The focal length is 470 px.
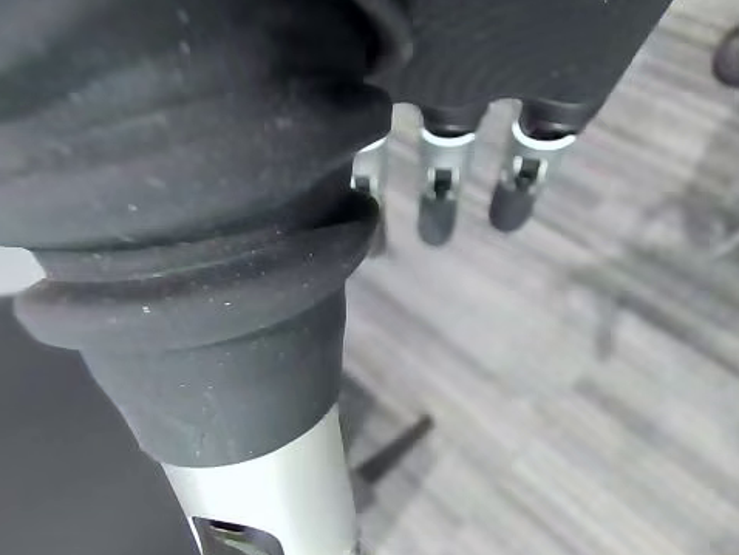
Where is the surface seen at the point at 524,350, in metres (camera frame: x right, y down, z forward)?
(0.224, 0.106, 0.656)

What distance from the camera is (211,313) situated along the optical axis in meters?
0.054

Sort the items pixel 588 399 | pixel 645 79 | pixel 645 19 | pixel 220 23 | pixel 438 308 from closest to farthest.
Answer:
pixel 220 23 < pixel 645 19 < pixel 645 79 < pixel 588 399 < pixel 438 308

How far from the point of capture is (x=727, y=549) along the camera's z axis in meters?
0.544

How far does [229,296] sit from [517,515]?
31.47 inches

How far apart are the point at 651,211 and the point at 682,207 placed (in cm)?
3.1

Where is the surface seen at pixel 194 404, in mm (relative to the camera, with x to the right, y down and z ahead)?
(-23, 17, 62)

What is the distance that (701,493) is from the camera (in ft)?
1.807

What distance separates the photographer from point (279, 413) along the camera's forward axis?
6.6 centimetres

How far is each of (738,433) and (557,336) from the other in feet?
0.752

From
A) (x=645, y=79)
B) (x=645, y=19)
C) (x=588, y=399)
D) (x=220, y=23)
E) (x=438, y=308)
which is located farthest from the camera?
(x=438, y=308)

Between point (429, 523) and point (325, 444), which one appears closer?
point (325, 444)

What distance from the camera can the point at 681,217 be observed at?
51.8 cm

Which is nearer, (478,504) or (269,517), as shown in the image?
(269,517)

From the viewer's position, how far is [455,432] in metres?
0.755

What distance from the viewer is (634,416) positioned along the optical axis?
58.2 centimetres

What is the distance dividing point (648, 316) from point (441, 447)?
39.7 cm

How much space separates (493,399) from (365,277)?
0.290 m

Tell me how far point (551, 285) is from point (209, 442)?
615mm

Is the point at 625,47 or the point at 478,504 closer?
the point at 625,47

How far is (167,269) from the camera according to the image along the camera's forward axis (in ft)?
0.179

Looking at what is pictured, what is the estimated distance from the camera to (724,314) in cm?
50.8

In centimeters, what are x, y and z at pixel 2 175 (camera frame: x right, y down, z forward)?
(-3.7, -1.0, 4.9)
